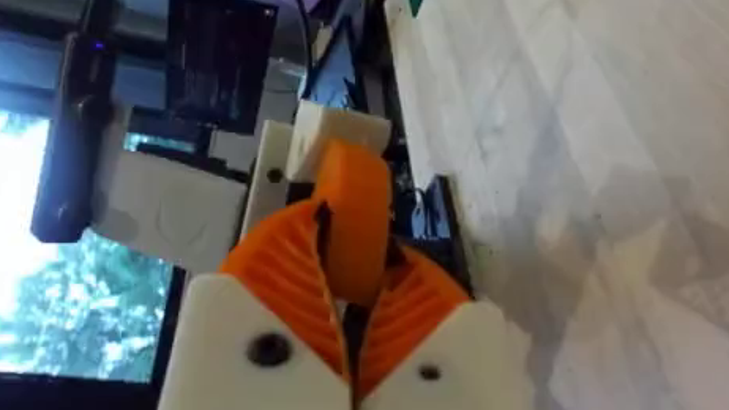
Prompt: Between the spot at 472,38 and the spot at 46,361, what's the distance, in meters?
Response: 3.313 m

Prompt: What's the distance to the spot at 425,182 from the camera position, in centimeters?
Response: 61.2 cm

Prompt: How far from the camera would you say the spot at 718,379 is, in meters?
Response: 0.247 m

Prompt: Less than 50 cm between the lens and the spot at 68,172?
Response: yep

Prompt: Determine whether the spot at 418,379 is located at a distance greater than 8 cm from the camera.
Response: yep

